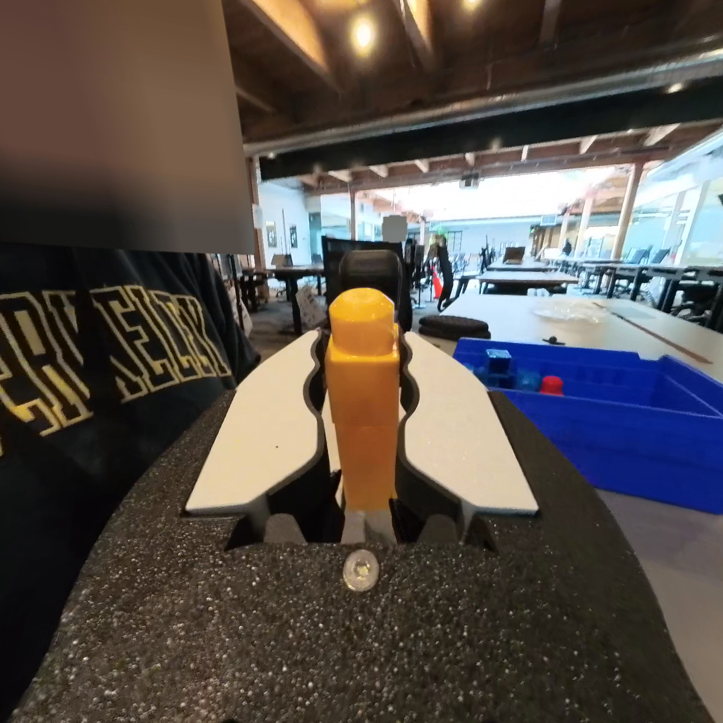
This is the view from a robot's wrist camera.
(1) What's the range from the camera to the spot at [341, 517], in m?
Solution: 0.262 m
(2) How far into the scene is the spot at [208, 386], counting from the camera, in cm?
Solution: 27.3 cm
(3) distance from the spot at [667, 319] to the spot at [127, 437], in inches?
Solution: 55.8 in
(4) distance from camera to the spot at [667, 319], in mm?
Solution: 995 mm
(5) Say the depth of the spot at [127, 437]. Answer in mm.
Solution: 207 mm
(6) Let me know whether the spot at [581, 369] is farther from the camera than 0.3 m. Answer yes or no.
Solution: yes
